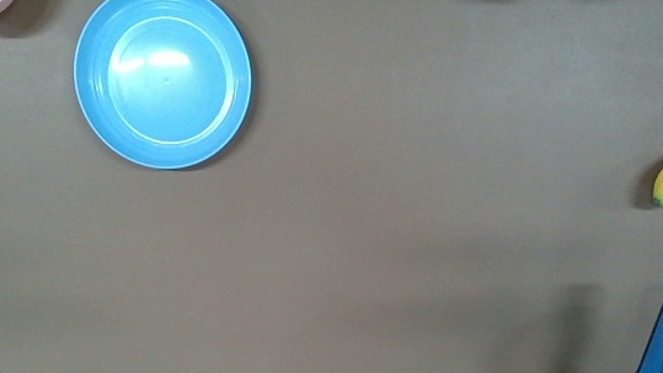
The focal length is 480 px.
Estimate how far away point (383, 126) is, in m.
0.565
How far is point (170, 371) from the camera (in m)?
0.645
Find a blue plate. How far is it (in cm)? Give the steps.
Location: (162, 73)
Opposite edges: (74, 75), (250, 75)
Size in the image = 250 − 74 = 176 px
Actual size ≈ 20.0 cm
Distance from the camera = focal length × actual size / size in the image = 480 × 20.0 / 176 = 54.5 cm
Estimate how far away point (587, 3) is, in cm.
53.1
